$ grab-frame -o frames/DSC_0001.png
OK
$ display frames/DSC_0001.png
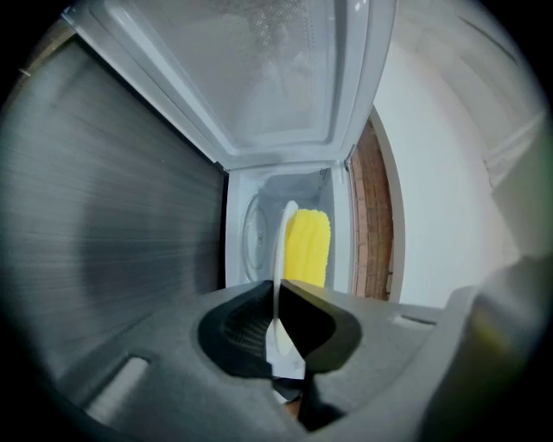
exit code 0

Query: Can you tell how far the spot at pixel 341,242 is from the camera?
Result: About 7.9 inches
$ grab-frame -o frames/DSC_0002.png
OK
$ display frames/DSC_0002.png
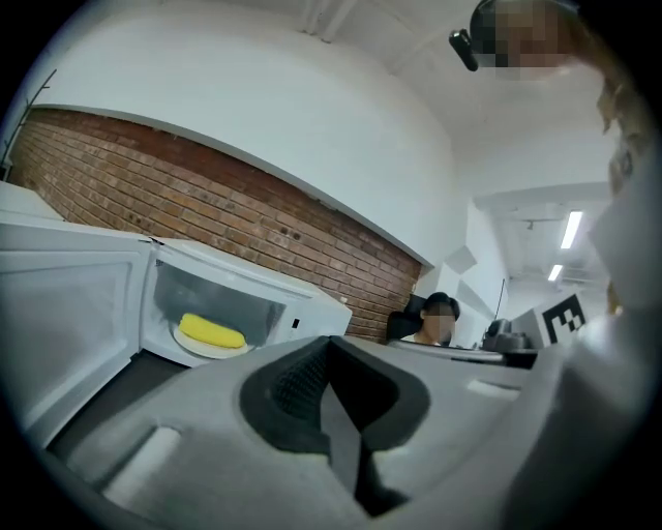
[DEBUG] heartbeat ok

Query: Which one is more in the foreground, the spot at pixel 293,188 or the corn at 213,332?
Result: The corn at 213,332
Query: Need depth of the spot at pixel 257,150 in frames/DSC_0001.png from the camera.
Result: About 7.5 inches
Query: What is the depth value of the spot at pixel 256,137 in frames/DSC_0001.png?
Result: About 6.5 inches
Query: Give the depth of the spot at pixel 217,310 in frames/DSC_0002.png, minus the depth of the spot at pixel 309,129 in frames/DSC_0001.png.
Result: 12.1 inches
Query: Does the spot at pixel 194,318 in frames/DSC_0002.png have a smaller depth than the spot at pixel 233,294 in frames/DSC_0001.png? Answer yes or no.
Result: No
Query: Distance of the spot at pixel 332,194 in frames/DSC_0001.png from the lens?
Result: About 8.6 inches
